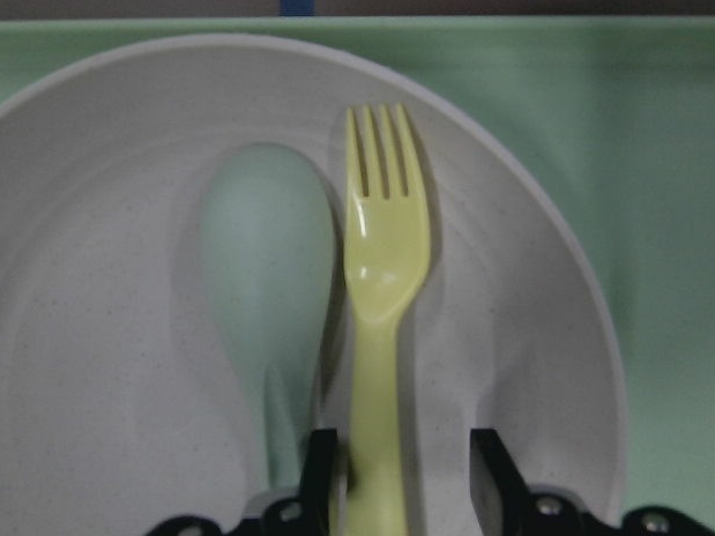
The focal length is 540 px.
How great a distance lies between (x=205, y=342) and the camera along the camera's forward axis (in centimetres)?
16.1

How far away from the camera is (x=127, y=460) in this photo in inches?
6.47

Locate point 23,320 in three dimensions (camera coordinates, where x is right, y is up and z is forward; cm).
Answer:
(-9.9, -1.6, 15.9)

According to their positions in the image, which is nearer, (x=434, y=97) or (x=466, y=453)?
(x=434, y=97)

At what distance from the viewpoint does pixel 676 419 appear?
0.162m

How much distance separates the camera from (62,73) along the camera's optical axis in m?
0.127

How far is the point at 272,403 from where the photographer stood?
0.151 m

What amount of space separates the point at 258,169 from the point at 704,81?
13.2cm

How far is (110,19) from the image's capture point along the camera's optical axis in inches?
6.29

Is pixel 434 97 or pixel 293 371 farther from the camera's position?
pixel 293 371

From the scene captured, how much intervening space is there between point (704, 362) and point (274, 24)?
162 millimetres

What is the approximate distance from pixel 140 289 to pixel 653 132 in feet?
0.519

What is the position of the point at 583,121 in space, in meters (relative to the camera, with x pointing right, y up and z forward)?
(0.066, 0.043, 0.156)

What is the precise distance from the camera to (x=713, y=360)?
0.160 metres

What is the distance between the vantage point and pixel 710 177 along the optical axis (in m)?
0.157

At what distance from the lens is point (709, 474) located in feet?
0.534

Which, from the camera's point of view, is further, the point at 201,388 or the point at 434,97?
the point at 201,388

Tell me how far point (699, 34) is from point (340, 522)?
17.6 centimetres

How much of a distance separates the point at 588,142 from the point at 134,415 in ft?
0.519

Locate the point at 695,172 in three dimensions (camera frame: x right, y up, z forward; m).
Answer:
(0.100, 0.028, 0.157)

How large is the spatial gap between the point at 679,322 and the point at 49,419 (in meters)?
0.192
